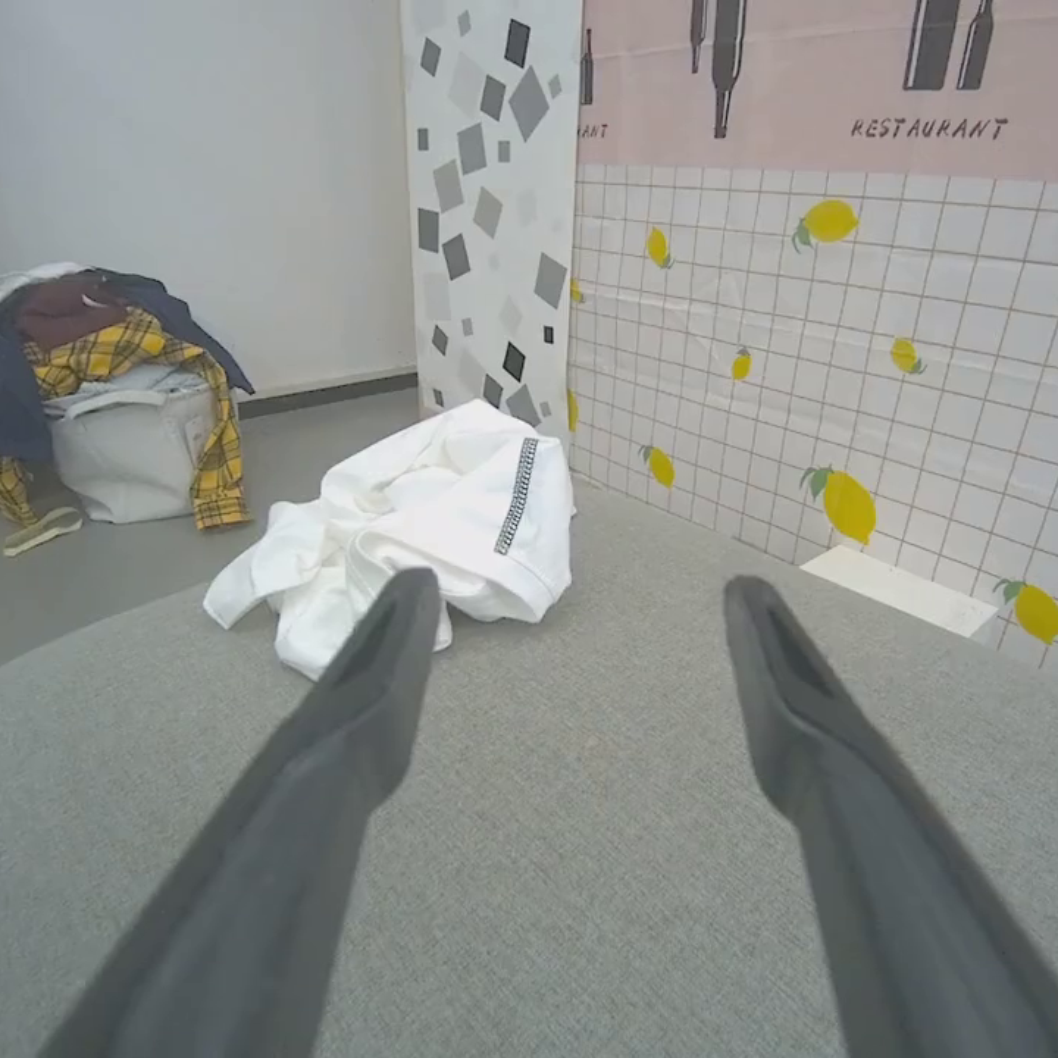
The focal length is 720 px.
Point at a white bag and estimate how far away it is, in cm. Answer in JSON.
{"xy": [127, 431], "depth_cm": 130.0}
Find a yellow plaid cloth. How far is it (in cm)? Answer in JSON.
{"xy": [88, 362], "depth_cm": 122.8}
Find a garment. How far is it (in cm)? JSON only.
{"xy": [447, 501], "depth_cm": 40.6}
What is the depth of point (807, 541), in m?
1.053
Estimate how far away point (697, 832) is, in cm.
28.8
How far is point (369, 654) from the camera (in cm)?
8.9
